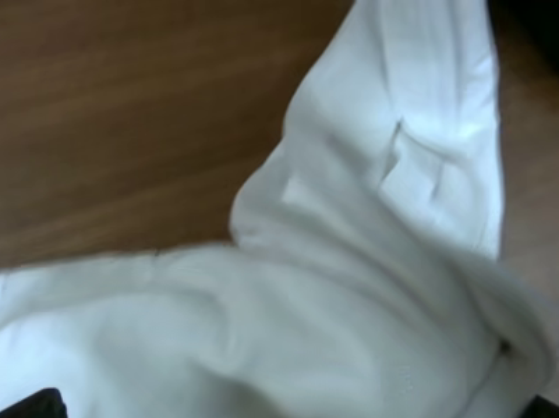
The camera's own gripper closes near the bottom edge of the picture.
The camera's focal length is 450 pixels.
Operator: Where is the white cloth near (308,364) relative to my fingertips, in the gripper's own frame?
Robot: Right 1.0 cm / down 6.7 cm / forward 9.5 cm.
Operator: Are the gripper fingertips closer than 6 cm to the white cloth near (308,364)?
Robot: Nope.
